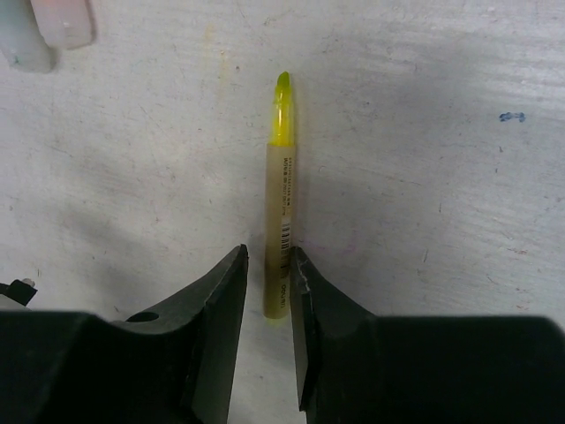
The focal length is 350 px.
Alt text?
A black gripper reaches over a yellow crayon-like stick with a green tip on a pale, marked surface.

What distance separates the spot at 466,374 from the camera?
31 millimeters

Of the point at 281,177 and the spot at 134,136, which lies nearer to the camera?
the point at 281,177

The spot at 409,170 is less than 200 millimeters from camera, true? (Y/N)
Y

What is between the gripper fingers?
The lower part of a thin crayon-like stick is between the gripper fingers.

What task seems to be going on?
The gripper seems to be picking up or putting down a thin crayon-like stick.

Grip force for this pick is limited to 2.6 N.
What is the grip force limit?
2.6 N

